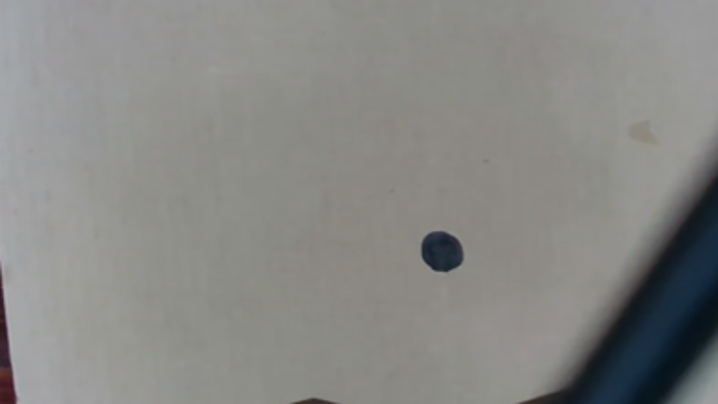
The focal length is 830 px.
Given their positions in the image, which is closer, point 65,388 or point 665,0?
point 665,0

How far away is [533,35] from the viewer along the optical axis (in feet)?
1.411

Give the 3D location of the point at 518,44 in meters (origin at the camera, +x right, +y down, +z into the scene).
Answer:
(0.084, -0.083, 0.431)

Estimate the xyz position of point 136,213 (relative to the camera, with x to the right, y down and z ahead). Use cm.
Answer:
(-11.6, 0.6, 45.1)

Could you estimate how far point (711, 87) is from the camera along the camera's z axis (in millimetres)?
422

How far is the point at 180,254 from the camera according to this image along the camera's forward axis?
1.475ft

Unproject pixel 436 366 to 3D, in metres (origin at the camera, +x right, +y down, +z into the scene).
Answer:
(0.041, 0.087, 0.438)

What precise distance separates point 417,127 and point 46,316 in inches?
8.60

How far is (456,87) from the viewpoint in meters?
0.434

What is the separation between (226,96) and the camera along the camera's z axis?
0.445 metres

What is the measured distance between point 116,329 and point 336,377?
0.118m

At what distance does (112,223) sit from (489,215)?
0.649ft

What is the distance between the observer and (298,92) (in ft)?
1.449

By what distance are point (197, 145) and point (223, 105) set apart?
2.5 cm

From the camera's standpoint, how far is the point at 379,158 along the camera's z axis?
0.439 meters

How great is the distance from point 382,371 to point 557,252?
11.2 cm

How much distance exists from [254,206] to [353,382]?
107 millimetres

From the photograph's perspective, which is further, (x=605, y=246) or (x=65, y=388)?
(x=65, y=388)

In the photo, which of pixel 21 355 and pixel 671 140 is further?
pixel 21 355

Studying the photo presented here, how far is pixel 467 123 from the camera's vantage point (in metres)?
0.434

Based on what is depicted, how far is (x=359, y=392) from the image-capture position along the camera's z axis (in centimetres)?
44.3
